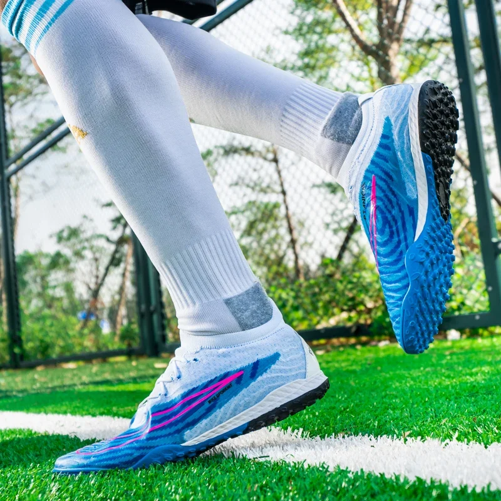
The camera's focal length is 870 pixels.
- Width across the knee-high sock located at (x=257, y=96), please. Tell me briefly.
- Just about 0.082 m.
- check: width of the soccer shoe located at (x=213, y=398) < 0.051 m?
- Nope.
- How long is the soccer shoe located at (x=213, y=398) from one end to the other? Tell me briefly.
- 0.276 m, roughly.
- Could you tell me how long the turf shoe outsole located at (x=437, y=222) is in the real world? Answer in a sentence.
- I'd say 0.259 m.
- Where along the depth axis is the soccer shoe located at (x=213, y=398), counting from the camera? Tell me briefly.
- 0.849 m.
